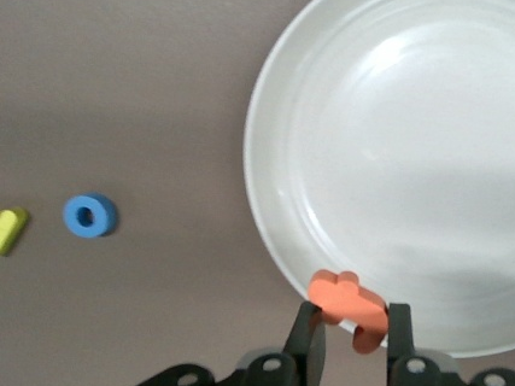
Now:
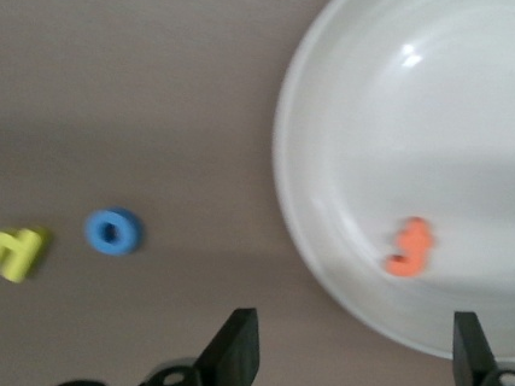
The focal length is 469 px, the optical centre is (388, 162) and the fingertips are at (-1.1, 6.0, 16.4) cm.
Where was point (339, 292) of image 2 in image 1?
[295, 278]
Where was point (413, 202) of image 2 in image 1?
[372, 201]
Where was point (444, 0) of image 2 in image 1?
[410, 13]
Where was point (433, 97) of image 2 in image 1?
[396, 103]
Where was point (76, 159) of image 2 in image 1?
[58, 146]
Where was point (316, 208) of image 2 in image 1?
[281, 201]
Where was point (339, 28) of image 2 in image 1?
[308, 34]
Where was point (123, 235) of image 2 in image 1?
[98, 219]
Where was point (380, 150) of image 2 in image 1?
[343, 150]
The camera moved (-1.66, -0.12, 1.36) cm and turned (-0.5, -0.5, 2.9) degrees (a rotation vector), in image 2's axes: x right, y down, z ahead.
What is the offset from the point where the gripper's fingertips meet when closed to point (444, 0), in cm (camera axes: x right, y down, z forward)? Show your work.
Match in image 1: (410, 13)
Lens distortion: small
Corrected for the turn = (410, 13) rotated by (0.5, 0.5, -2.9) degrees = (406, 7)
Shift in x = 406 − 444 = -38 px
Pixels from centre = 406 − 388 = 18 px
Depth = (focal length × move right − pixels from centre × move ahead) ÷ shift = (469 × (-1.66) − 18 × 1.36) ÷ (-38) = (-778.54 − 24.48) ÷ (-38) = -803.02 ÷ (-38) = 21.1 cm
Right of the camera = (x − centre x) × depth ÷ focal length = (444 − 388) × 21.1 ÷ 469 = 2.5 cm
Down from the camera = (y − centre y) × depth ÷ focal length = (0 − 162) × 21.1 ÷ 469 = -7.3 cm
Offset = (right, down, depth) − fingertips = (2.5, -7.3, 21.1) − (-1.1, 6.0, 16.4) = (3.6, -13.3, 4.7) cm
Between the fingers? no
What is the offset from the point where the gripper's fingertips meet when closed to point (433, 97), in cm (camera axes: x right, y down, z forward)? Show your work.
Match in image 1: (396, 103)
Lens distortion: small
Corrected for the turn = (396, 103) rotated by (0.5, 0.5, -2.9) degrees = (397, 98)
Shift in x = 397 − 433 = -36 px
Pixels from centre = 397 − 388 = 9 px
Depth = (focal length × move right − pixels from centre × move ahead) ÷ shift = (469 × (-1.66) − 9 × 1.36) ÷ (-36) = (-778.54 − 12.24) ÷ (-36) = -790.78 ÷ (-36) = 22.0 cm
Right of the camera = (x − centre x) × depth ÷ focal length = (433 − 388) × 22.0 ÷ 469 = 2.1 cm
Down from the camera = (y − centre y) × depth ÷ focal length = (97 − 162) × 22.0 ÷ 469 = -3.0 cm
Offset = (right, down, depth) − fingertips = (2.1, -3.0, 22.0) − (-1.1, 6.0, 16.4) = (3.2, -9.0, 5.6) cm
Between the fingers? no
